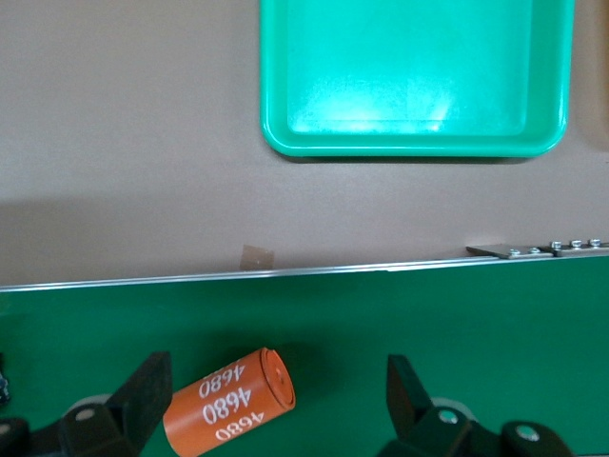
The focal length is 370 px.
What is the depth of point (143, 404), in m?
0.12
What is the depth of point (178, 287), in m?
0.27
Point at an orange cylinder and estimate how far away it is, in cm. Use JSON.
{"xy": [245, 394], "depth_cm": 21.9}
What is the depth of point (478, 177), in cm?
32.6
